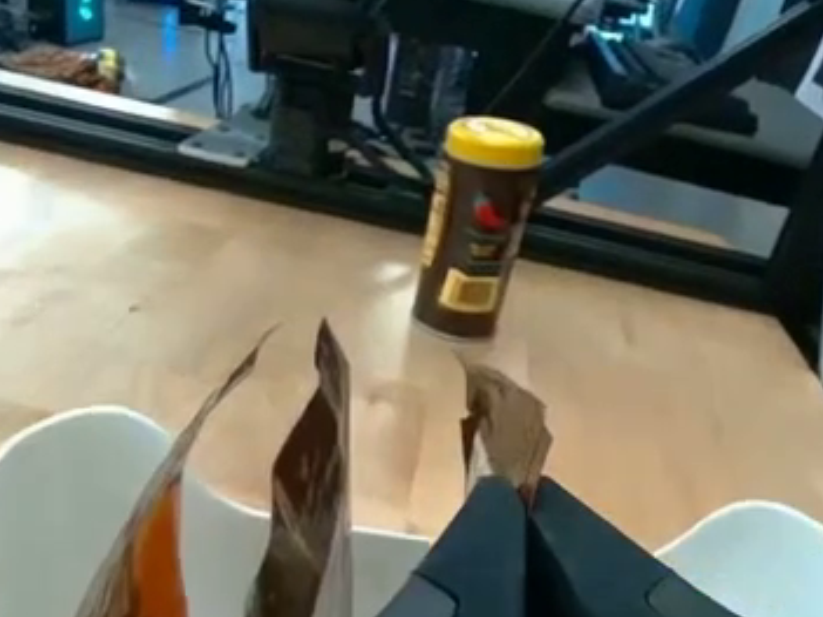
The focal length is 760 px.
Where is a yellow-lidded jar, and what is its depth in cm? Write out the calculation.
Location: (493, 146)
Endpoints: (429, 216), (518, 237)
Size in the image = sqrt((518 - 429)^2 + (237 - 216)^2) = 91 px
True size ≈ 4.7 cm
Distance from the camera = focal length * true size / size in the image = 760 * 4.7 / 91 = 39.3 cm
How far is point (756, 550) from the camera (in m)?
0.193
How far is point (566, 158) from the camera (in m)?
0.501
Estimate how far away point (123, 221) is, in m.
0.457
